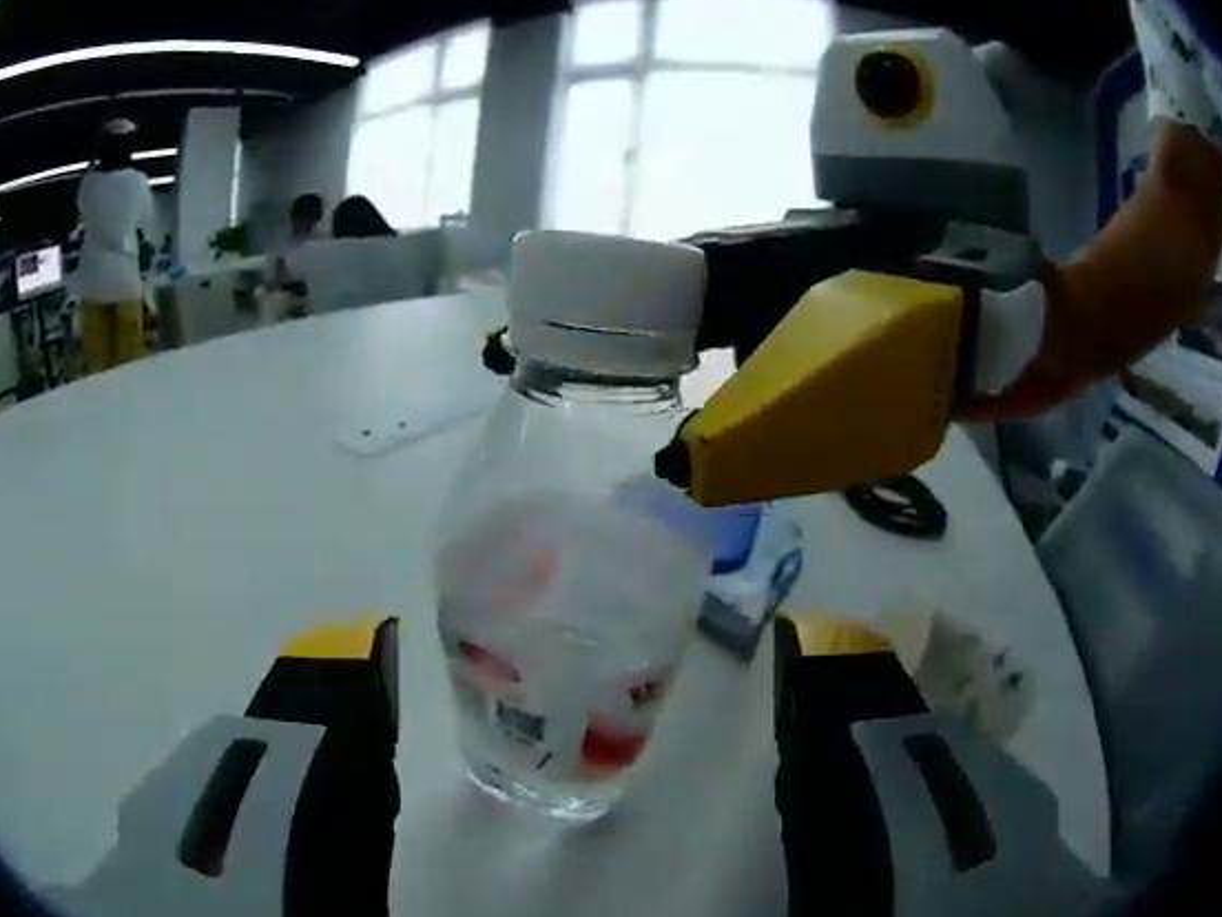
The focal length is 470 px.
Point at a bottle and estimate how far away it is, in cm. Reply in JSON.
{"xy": [574, 561], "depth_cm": 7.1}
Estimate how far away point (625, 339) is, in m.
0.067
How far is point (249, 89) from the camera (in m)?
3.174
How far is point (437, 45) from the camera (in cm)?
280.4
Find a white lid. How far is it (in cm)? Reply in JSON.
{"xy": [598, 306], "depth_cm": 6.5}
